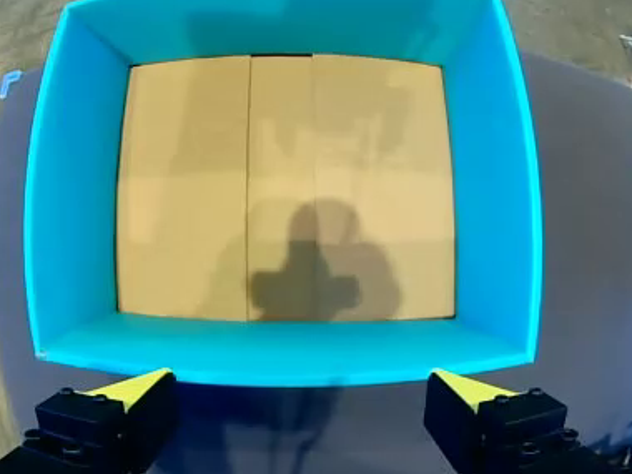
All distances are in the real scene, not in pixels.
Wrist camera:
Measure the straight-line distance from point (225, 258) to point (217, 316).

About 0.059m

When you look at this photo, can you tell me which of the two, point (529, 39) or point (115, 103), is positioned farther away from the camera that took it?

Point (529, 39)

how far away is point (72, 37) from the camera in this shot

About 0.217m

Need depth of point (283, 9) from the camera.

About 0.263m

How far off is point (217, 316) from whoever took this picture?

About 0.335m

